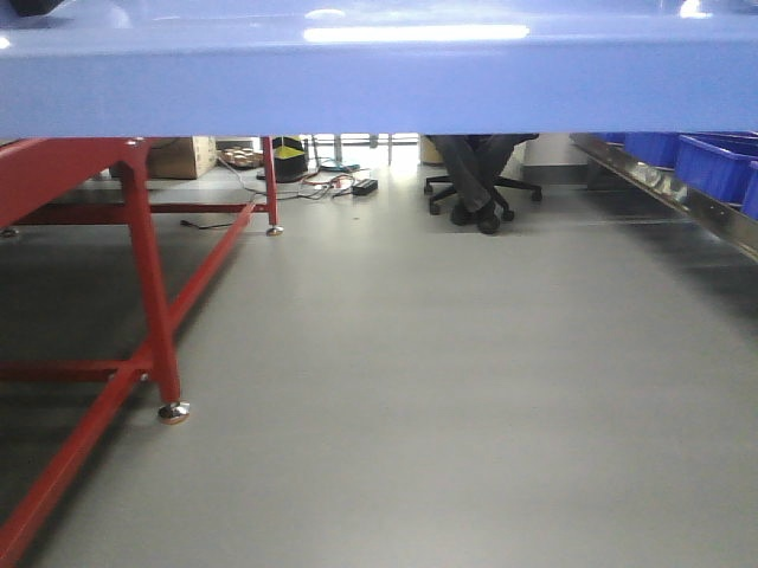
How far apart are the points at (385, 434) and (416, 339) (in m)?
0.506
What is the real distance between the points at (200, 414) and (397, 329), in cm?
69.6
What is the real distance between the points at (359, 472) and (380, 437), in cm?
13.6
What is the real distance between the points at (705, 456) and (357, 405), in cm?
84.3
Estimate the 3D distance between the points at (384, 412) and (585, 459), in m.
0.503
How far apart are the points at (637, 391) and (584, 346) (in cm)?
23.1
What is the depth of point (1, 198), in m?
0.842
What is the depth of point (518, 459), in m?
1.377
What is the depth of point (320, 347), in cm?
184.7
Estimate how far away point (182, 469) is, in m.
1.360
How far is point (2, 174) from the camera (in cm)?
84.5
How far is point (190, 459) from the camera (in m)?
1.372
